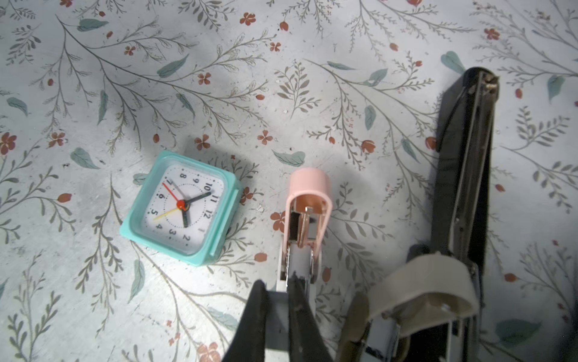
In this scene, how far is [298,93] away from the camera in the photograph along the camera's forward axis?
0.615ft

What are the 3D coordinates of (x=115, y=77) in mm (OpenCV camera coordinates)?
(-159, -90, 198)

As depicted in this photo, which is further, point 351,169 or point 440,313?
point 351,169

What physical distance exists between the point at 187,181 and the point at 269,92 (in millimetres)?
105

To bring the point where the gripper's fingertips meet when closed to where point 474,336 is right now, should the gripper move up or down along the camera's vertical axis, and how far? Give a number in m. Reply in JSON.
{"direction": "down", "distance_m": 0.032}

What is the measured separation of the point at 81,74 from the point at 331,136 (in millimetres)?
250

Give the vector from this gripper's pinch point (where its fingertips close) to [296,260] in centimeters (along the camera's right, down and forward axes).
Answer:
(1.3, 0.0, 3.6)

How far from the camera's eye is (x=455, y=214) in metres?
0.13

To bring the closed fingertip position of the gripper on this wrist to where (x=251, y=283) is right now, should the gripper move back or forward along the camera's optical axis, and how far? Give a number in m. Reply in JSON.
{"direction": "forward", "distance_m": 0.052}

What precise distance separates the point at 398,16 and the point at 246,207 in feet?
0.78

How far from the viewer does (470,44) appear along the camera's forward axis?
0.644 feet

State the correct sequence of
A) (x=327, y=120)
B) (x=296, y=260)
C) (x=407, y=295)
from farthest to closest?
(x=327, y=120), (x=296, y=260), (x=407, y=295)

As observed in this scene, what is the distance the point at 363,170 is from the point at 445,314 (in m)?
0.10

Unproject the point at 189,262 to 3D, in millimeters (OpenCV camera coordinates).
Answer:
(-53, 48, 122)

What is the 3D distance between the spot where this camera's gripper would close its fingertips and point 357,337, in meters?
0.07

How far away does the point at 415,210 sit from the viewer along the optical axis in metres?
0.16

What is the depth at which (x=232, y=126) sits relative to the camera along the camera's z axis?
18.1cm

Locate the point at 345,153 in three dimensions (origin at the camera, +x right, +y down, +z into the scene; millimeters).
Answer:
(57, -18, 171)

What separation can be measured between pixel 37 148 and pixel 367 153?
290mm

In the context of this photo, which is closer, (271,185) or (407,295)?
(407,295)

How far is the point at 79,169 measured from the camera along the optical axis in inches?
6.84

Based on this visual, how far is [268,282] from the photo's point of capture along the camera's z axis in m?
0.15

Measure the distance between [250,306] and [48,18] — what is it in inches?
13.78

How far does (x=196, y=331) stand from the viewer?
140 millimetres

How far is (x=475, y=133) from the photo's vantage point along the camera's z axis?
14.3 centimetres

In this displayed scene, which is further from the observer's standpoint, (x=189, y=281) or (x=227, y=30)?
(x=227, y=30)

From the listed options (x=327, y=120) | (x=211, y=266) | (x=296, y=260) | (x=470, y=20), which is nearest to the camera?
(x=296, y=260)
